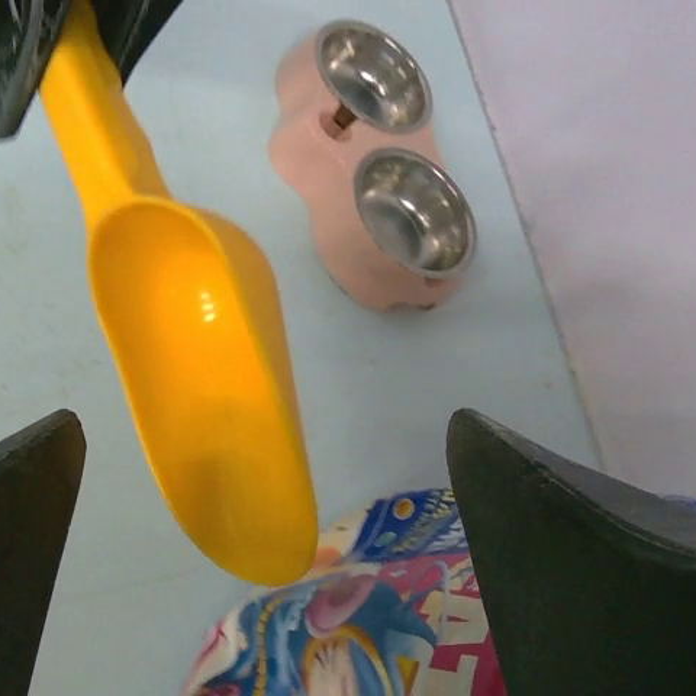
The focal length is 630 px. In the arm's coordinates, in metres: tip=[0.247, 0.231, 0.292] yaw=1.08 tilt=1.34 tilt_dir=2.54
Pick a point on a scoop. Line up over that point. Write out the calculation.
Scoop: at (180, 274)
Spot straight below the gripper: (203, 463)
Error right in the picture ≈ -0.014 m
Error up in the picture ≈ 0.055 m
Picture right, in the arm's axes = (cos(yaw), sin(yaw)) = (cos(1.08), sin(1.08)) = (0.471, 0.882)
Picture up, in the arm's axes = (-sin(yaw), cos(yaw)) = (-0.882, 0.471)
Move = error right · picture right + error up · picture up = -0.014 · (0.471, 0.882) + 0.055 · (-0.882, 0.471) = (-0.055, 0.014) m
Goal = tip + move = (0.247, 0.231) + (-0.055, 0.014) = (0.192, 0.245) m
Distance to move = √((-0.055)² + 0.014²) = 0.057 m
Lined up before moving (within 0.02 m)? 0.057 ≥ 0.02, so no
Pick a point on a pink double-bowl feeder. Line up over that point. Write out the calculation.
Pink double-bowl feeder: at (355, 155)
Spot straight below the gripper: (203, 463)
Error right in the picture ≈ 0.194 m
Error up in the picture ≈ 0.336 m
Picture right, in the arm's axes = (cos(yaw), sin(yaw)) = (cos(1.08), sin(1.08)) = (0.471, 0.882)
Picture up, in the arm's axes = (-sin(yaw), cos(yaw)) = (-0.882, 0.471)
Move = error right · picture right + error up · picture up = 0.194 · (0.471, 0.882) + 0.336 · (-0.882, 0.471) = (-0.205, 0.329) m
Goal = tip + move = (0.247, 0.231) + (-0.205, 0.329) = (0.042, 0.560) m
Distance to move = √((-0.205)² + 0.329²) = 0.388 m
Lined up before moving (within 0.02 m)? 0.388 ≥ 0.02, so no
